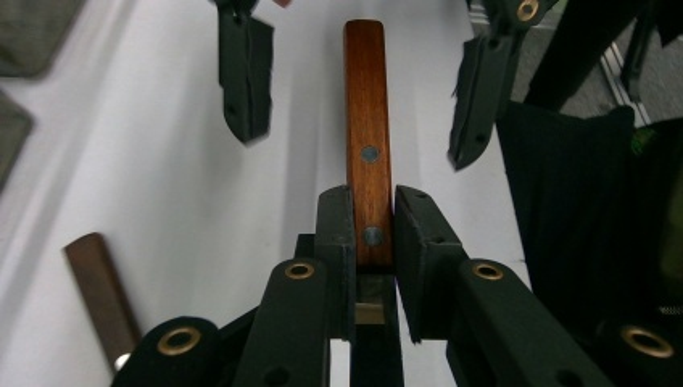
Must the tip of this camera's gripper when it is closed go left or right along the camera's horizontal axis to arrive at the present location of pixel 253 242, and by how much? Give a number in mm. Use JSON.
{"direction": "left", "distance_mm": 53}

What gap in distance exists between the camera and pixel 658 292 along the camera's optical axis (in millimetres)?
208

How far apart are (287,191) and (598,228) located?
0.775 ft

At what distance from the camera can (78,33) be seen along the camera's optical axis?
0.220 m

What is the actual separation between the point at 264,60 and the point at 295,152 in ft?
0.251

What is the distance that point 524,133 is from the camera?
0.979 feet

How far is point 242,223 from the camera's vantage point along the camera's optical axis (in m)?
0.175

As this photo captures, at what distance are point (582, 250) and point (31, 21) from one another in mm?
382

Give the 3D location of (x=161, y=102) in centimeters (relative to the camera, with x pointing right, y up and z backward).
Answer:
(-10.3, 5.2, -20.2)

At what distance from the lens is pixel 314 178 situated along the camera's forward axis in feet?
0.614

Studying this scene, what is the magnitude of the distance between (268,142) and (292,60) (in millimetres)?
62

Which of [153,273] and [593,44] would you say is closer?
[153,273]

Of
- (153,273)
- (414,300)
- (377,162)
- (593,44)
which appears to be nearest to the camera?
(414,300)

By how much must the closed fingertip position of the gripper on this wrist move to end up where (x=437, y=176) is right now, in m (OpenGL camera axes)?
(0.043, 0.016, -0.080)

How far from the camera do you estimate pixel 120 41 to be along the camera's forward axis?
21.9 centimetres

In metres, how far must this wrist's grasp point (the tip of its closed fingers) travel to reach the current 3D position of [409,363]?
0.082

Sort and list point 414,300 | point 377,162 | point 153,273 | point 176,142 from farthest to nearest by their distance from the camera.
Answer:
1. point 176,142
2. point 153,273
3. point 377,162
4. point 414,300

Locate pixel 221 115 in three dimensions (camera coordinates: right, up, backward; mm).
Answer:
(-68, 44, -200)

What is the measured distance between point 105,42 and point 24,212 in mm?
115

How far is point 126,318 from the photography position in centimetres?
14.5

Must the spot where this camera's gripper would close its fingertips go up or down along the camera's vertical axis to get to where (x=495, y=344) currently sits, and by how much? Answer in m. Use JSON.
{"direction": "down", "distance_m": 0.016}

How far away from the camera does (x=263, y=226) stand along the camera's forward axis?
17.4cm

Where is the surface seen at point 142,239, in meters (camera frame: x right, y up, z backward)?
(-0.096, -0.023, -0.168)

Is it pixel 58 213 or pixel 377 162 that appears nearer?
pixel 377 162

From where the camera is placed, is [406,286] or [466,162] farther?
[466,162]

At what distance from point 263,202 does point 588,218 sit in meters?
0.246

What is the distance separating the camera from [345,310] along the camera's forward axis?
0.073 meters
